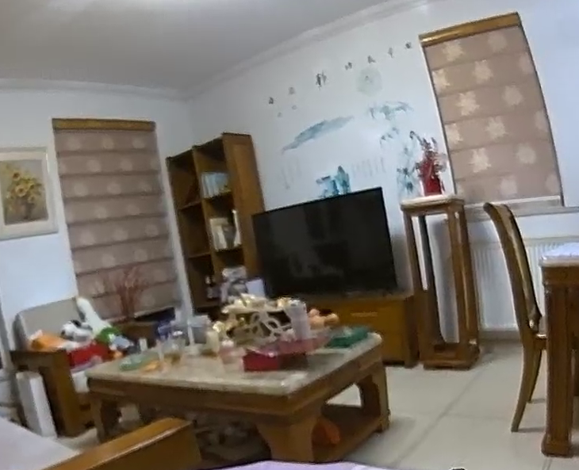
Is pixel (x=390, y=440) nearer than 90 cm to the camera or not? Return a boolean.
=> False
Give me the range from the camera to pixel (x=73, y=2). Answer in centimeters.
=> 287.1 cm
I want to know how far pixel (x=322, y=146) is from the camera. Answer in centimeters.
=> 421.9 cm
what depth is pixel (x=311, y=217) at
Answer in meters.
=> 3.863 m
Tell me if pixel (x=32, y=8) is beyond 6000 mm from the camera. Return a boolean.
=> False
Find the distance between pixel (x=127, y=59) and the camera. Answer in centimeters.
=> 399.6 cm
